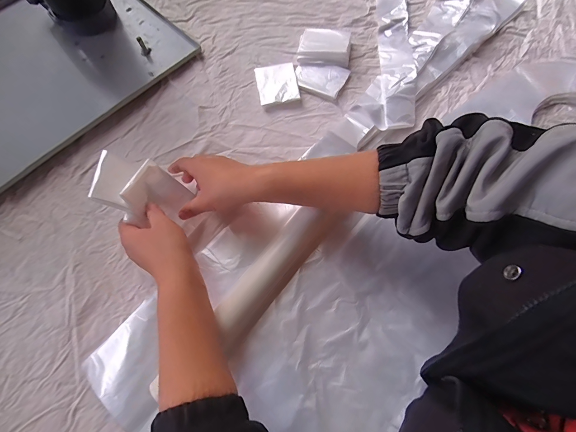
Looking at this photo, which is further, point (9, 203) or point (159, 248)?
point (9, 203)

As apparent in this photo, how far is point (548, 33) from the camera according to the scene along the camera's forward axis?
1.609ft

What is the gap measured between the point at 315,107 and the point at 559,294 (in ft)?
1.262

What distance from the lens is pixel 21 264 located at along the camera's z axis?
39.1 cm

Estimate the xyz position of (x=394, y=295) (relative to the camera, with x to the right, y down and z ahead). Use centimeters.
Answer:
(13.5, 10.1, 36.9)

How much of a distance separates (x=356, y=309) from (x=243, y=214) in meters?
0.190

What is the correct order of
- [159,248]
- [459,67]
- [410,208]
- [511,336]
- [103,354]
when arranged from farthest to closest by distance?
[459,67], [103,354], [159,248], [410,208], [511,336]

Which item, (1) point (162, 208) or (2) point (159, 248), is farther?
(1) point (162, 208)

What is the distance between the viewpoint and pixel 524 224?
0.714 ft

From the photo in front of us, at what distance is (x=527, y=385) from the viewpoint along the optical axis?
0.182 meters

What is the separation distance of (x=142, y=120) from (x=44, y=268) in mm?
251

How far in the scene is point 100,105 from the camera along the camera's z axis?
466 millimetres

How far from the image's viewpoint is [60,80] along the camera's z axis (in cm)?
47.3

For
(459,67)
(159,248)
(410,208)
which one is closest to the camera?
(410,208)

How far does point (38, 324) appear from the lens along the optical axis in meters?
0.366

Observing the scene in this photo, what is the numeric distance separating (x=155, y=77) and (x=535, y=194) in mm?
530

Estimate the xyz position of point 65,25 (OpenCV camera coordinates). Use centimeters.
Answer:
(-37.7, -32.2, 49.2)

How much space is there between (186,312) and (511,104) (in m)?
0.519

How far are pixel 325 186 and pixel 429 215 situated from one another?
4.00 inches

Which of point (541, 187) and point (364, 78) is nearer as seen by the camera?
point (541, 187)

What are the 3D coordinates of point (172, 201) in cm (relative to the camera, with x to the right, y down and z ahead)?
(-15.0, -1.8, 37.6)

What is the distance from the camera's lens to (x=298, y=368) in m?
0.337

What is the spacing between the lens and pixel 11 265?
0.391 meters
